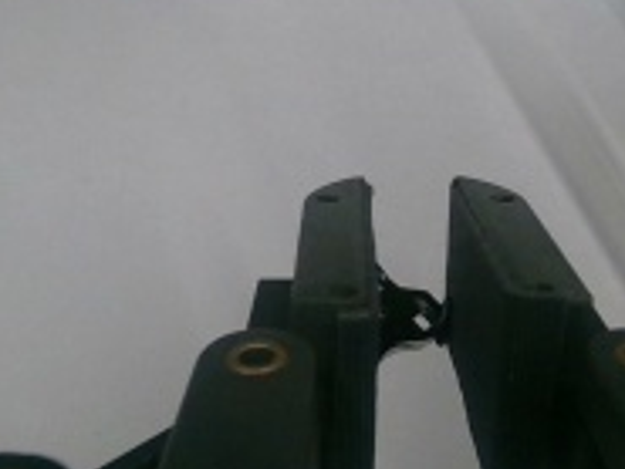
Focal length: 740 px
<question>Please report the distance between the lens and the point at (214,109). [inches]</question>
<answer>7.2 inches, roughly.</answer>
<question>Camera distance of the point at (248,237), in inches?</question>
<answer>Somewhere near 6.6 inches.</answer>
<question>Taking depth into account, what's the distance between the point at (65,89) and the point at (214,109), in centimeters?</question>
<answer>Looks like 3.7 centimeters.</answer>
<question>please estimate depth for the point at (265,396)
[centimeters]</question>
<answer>6.5 centimeters or so.</answer>
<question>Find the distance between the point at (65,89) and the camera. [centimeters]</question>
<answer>Roughly 18.3 centimeters.</answer>
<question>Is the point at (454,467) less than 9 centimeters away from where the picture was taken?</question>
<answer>no</answer>
